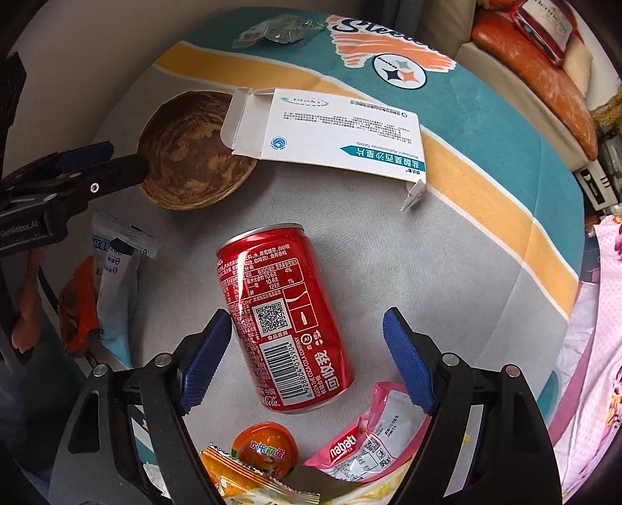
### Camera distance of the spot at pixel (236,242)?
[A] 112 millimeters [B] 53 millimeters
A

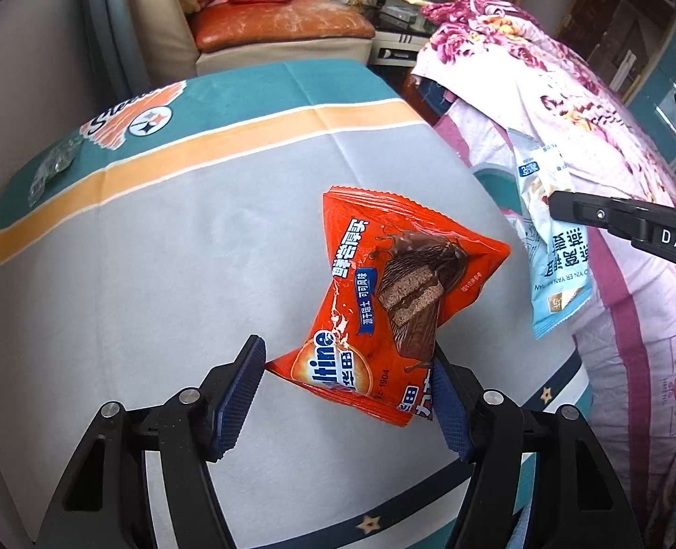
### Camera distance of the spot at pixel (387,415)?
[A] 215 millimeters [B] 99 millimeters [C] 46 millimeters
B

